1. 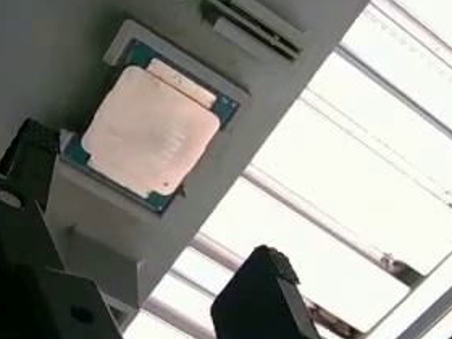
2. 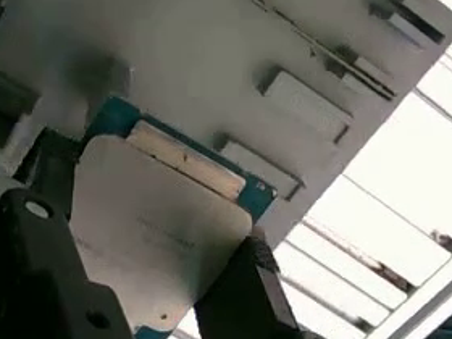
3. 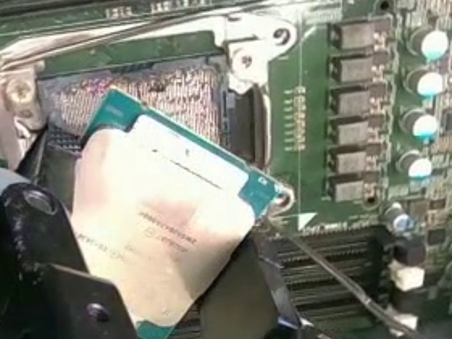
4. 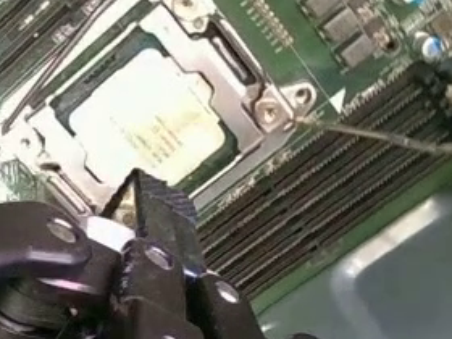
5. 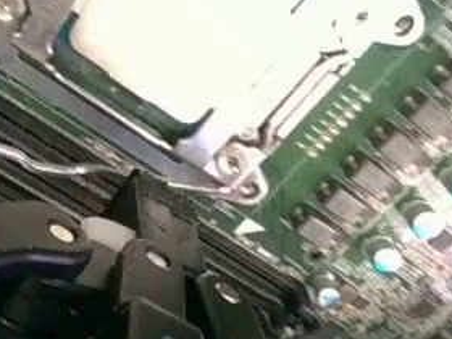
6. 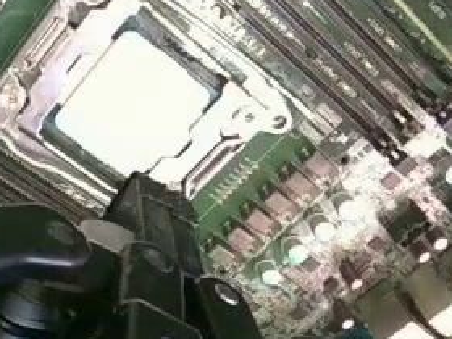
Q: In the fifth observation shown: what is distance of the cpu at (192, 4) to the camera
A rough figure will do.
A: It's 0.15 metres away.
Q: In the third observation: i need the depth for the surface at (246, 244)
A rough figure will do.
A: Roughly 0.15 metres from the viewpoint.
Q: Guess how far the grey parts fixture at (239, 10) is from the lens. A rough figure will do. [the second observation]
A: 0.36 metres from the camera.
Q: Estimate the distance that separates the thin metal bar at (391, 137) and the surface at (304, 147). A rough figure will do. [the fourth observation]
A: Looks like 0.03 metres.
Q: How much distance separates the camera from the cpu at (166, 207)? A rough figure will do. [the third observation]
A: Looks like 0.15 metres.
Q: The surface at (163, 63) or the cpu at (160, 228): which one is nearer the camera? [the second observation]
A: It's the cpu at (160, 228).
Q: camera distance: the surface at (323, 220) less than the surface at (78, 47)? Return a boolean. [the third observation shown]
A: False
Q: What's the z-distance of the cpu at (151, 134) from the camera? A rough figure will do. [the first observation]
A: About 0.25 metres.
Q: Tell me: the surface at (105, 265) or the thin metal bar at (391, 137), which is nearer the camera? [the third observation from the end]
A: The surface at (105, 265) is closest.
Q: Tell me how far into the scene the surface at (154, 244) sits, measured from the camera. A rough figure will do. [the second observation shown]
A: It's 0.15 metres away.
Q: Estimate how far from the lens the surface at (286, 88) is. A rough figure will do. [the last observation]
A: About 0.24 metres from the camera.
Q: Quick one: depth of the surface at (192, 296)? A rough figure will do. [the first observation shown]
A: 0.30 metres or so.
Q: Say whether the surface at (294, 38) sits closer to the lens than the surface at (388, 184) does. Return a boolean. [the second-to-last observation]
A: True
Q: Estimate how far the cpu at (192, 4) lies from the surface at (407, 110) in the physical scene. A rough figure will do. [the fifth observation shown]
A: Just about 0.07 metres.
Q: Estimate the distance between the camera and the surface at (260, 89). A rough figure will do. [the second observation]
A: The camera is 0.38 metres from the surface at (260, 89).
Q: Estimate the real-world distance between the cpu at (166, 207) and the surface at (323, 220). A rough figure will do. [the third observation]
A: They're about 0.11 metres apart.
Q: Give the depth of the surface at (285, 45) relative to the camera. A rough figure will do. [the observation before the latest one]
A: Maybe 0.16 metres.
